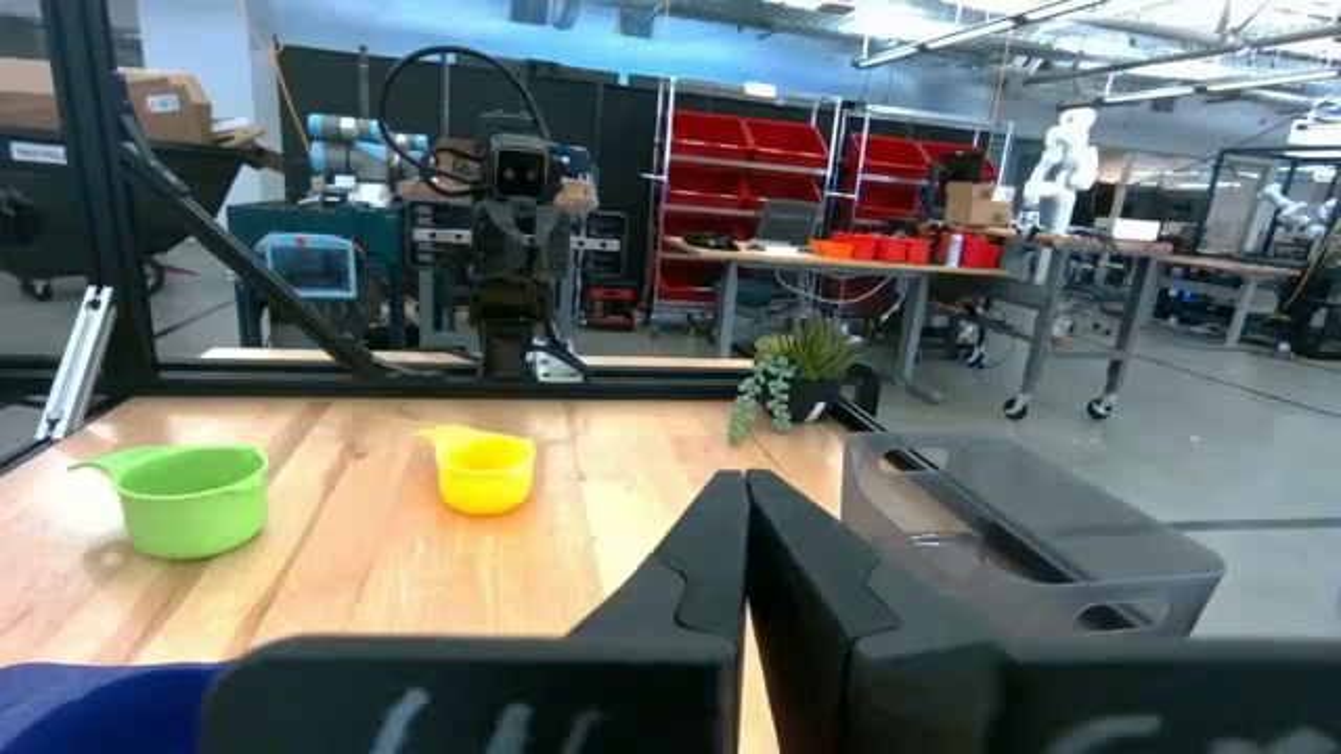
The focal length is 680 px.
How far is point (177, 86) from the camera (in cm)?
396.0
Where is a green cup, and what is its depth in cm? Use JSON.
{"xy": [189, 499], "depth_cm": 38.5}
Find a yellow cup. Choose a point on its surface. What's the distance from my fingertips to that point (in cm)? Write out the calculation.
Where the fingertips would meet: at (742, 495), depth ≈ 10.9 cm
Yellow cup: at (487, 459), depth ≈ 50.8 cm
Forward = object depth - fingertip depth = 50.8 - 10.9 = 39.9 cm
Right of the fingertips ≈ -15.3 cm
Down from the fingertips ≈ 4.1 cm
Distance = √(forward² + right² + down²) = √(39.9² + (-15.3)² + 4.1²) = 42.9 cm
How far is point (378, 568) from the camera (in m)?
0.413
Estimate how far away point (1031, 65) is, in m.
4.971
